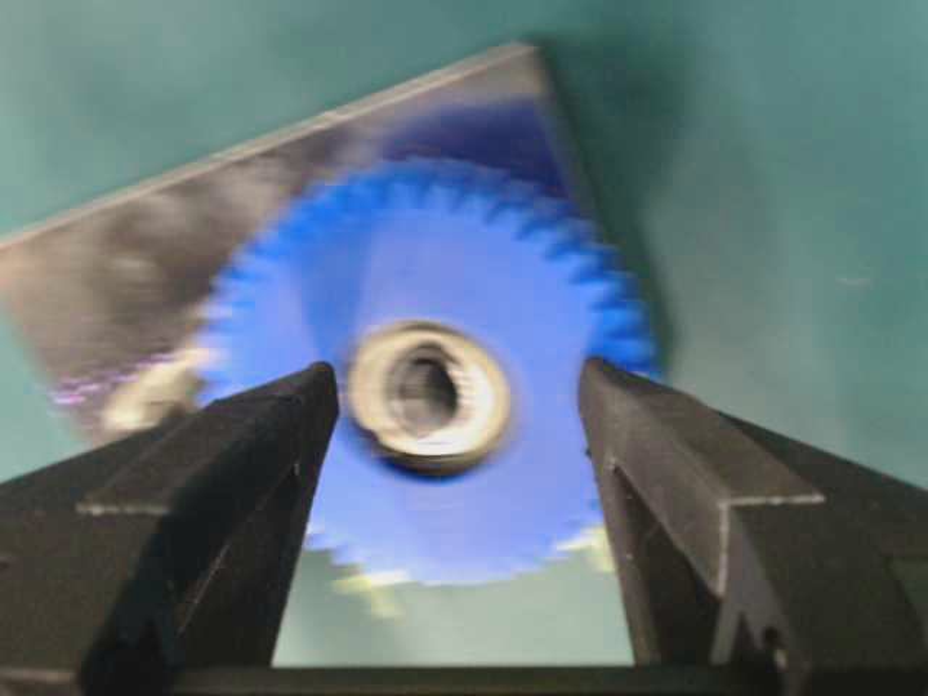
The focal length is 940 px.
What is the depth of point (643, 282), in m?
0.237
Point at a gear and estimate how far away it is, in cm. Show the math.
Position in the image: (453, 253)
Edges: (307, 194), (568, 539)
Size in the image = √((568 − 307)² + (539 − 194)²) = 433 px
Actual size ≈ 8.3 cm
Depth = focal length × actual size / size in the image = 940 × 8.3 / 433 = 18.0 cm
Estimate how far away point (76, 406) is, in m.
0.252
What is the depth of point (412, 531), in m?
0.192
